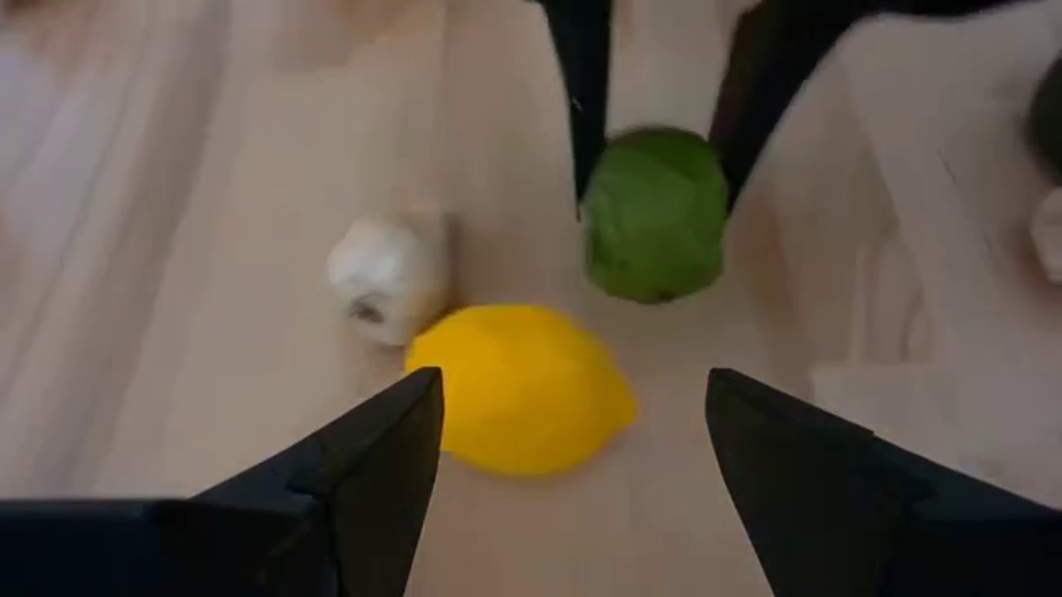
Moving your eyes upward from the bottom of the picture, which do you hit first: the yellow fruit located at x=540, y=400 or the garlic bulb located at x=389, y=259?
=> the yellow fruit
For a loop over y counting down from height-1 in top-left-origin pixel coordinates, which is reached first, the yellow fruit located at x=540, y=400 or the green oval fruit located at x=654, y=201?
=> the yellow fruit
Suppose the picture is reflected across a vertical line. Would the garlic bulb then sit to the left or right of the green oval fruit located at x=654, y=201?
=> right
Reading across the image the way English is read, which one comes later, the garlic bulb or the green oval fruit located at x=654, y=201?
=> the green oval fruit
